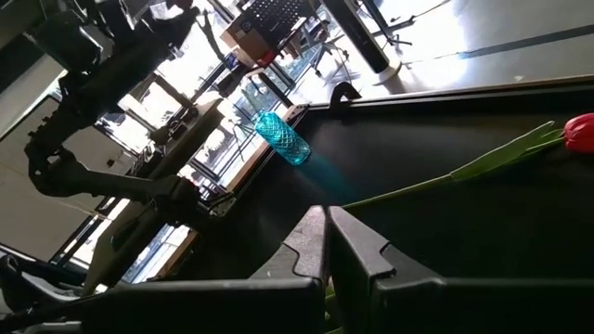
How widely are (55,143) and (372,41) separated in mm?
2357

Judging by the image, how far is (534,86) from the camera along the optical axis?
0.334m

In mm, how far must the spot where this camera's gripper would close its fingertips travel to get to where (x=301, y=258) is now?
44

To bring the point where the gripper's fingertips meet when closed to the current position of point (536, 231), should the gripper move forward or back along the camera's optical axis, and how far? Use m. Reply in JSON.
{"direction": "forward", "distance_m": 0.144}

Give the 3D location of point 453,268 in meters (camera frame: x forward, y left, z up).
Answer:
(0.281, -0.141, -0.095)

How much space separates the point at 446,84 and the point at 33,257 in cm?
352.2

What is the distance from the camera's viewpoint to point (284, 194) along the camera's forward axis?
60.0 cm

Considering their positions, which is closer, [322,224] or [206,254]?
[322,224]

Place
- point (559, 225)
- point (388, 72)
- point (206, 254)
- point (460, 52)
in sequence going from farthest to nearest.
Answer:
point (388, 72)
point (460, 52)
point (206, 254)
point (559, 225)

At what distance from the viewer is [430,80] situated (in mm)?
2079

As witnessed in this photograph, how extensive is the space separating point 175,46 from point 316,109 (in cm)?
34.6

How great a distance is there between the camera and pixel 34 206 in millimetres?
2519

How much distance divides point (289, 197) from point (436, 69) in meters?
1.966

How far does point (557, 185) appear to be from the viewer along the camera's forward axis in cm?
26.6

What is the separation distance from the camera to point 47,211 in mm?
2562

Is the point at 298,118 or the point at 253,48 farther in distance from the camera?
the point at 253,48

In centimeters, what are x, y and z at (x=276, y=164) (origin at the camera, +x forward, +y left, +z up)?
(72.3, 6.4, 0.6)

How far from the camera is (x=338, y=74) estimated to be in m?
3.295

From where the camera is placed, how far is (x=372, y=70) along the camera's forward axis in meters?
2.604

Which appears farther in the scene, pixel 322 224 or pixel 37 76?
pixel 37 76

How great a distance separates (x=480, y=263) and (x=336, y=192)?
24.5 centimetres

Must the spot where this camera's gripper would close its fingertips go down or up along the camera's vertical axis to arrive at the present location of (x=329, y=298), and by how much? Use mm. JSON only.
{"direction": "down", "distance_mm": 132}

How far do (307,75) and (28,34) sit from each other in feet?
8.817

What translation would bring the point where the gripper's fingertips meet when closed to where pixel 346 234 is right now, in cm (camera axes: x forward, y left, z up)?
(-2.8, -0.1, 0.0)

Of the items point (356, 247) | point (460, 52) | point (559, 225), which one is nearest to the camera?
point (356, 247)

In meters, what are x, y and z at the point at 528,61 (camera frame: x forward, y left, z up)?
(1.577, -1.193, 0.559)

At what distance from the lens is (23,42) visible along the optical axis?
105.31 inches
